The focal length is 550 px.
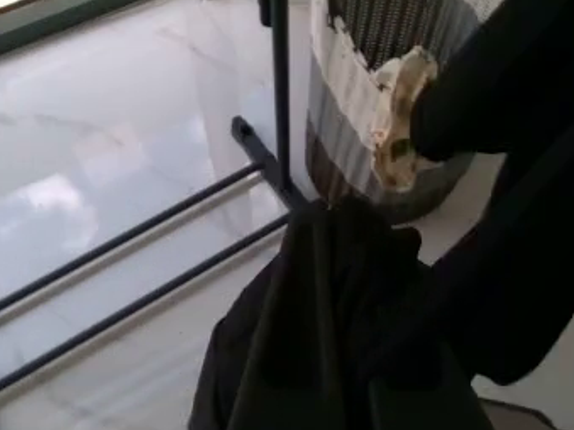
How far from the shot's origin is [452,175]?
99.9 centimetres

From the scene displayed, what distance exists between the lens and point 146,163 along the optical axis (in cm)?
121.0

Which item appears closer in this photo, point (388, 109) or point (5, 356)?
point (388, 109)

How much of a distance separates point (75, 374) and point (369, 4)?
35.42 inches

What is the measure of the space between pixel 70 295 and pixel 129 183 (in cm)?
26.9

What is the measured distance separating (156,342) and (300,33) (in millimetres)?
852

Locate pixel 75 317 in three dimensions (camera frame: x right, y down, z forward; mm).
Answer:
(-400, 194, 1031)

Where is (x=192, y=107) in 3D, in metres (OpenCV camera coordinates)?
(-0.222, -0.249, 1.293)

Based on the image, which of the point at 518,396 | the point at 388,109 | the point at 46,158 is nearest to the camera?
the point at 388,109

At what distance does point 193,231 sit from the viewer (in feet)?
3.698

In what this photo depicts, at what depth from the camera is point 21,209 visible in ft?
3.761

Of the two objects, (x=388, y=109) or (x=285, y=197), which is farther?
(x=285, y=197)

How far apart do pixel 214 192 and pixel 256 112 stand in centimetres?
24.7

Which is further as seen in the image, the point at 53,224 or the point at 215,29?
the point at 215,29

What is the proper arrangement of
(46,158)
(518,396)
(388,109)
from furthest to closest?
1. (46,158)
2. (518,396)
3. (388,109)

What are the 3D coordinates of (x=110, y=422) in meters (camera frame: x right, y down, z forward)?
(-0.304, 0.357, 0.933)

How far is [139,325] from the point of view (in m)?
1.022

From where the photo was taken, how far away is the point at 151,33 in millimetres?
1413

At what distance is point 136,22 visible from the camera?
143.0 centimetres

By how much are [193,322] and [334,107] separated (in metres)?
0.470

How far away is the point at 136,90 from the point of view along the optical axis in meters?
1.314

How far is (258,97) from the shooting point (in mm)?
1311

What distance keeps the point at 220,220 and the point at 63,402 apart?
1.467 feet
